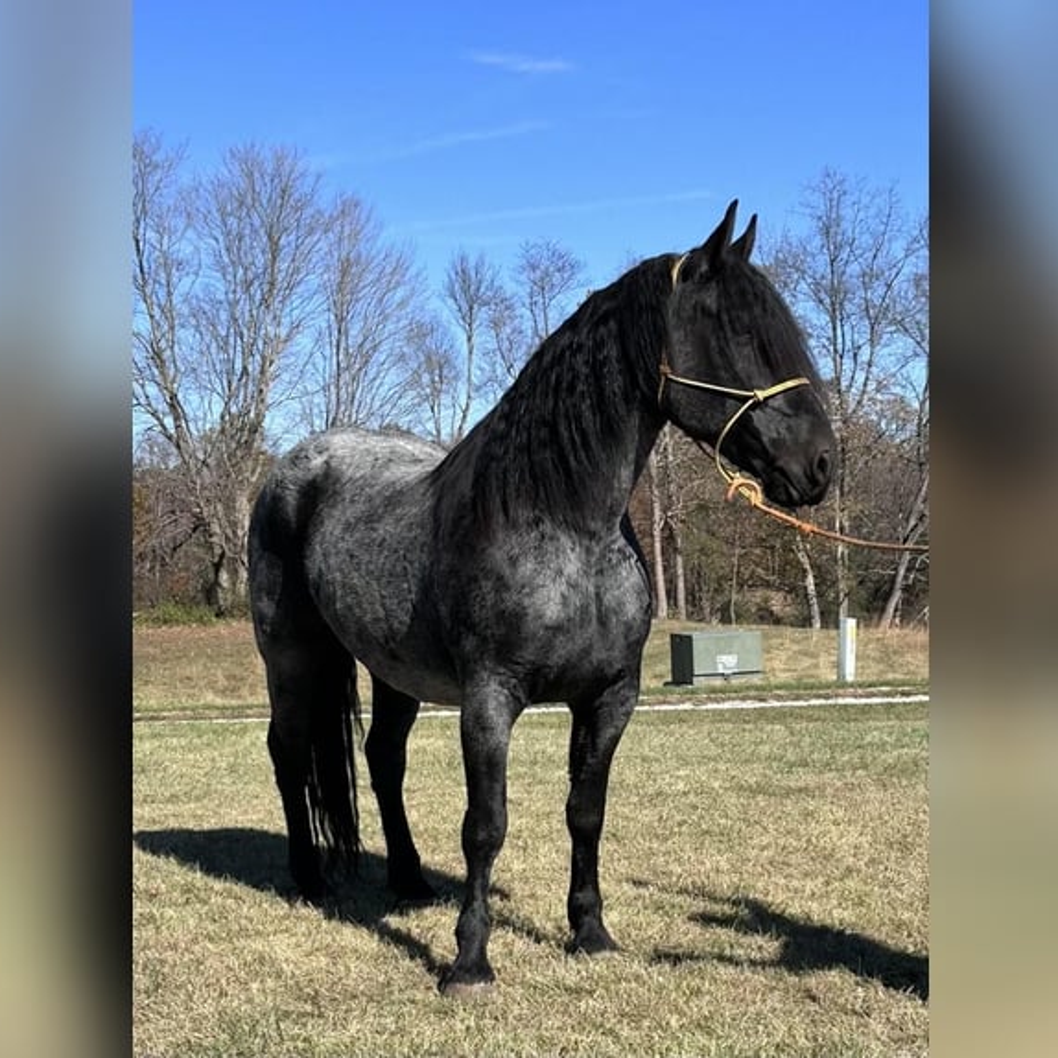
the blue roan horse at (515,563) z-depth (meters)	3.69
